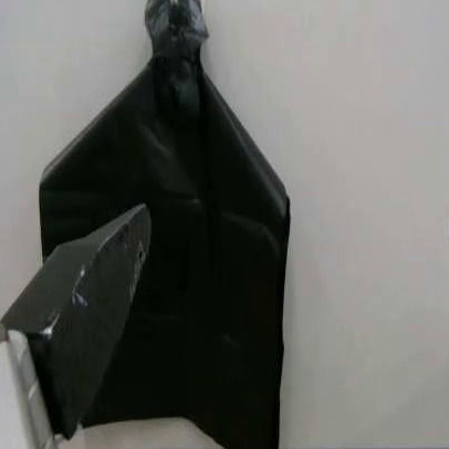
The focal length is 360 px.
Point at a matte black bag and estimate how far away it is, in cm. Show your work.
Pixel: (198, 354)
Edge pixels: (41, 217), (289, 217)
Apparent span = 289 − 41 = 248 px
Real span ≈ 28.9 cm
Depth = focal length × real span ÷ apparent span = 360 × 28.9 ÷ 248 = 42.0 cm
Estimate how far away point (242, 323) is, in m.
0.414
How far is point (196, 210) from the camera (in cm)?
43.0
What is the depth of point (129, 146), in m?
0.421
